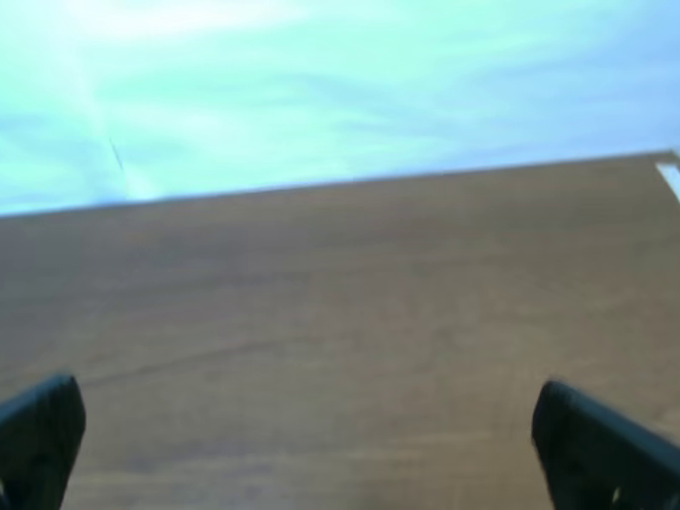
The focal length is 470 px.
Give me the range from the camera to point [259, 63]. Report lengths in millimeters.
Around 543 millimeters
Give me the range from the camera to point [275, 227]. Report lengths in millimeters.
Around 616 millimeters
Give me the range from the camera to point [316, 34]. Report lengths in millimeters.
Around 530 millimeters
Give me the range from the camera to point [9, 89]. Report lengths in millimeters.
Around 516 millimeters
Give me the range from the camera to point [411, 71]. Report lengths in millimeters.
Around 580 millimeters
